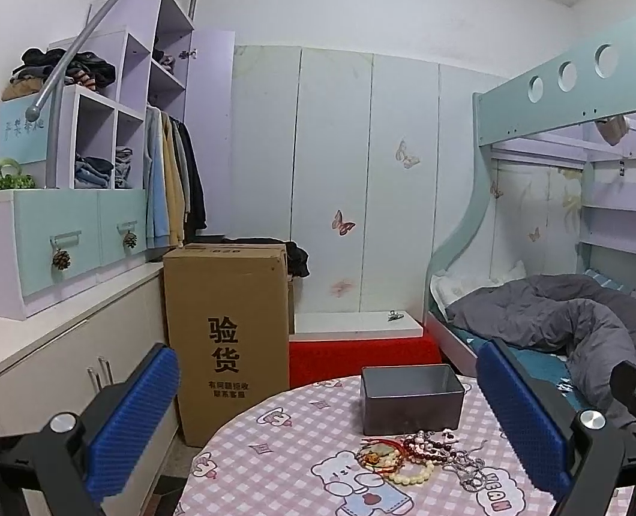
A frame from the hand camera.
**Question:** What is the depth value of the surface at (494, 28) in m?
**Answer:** The depth at the surface at (494, 28) is 1.84 m.

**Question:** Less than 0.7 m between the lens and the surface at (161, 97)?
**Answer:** No.

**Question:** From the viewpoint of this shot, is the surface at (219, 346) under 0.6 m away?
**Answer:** No.

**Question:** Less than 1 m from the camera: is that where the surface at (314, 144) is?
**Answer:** No.

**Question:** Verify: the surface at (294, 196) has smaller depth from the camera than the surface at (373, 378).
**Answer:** No.

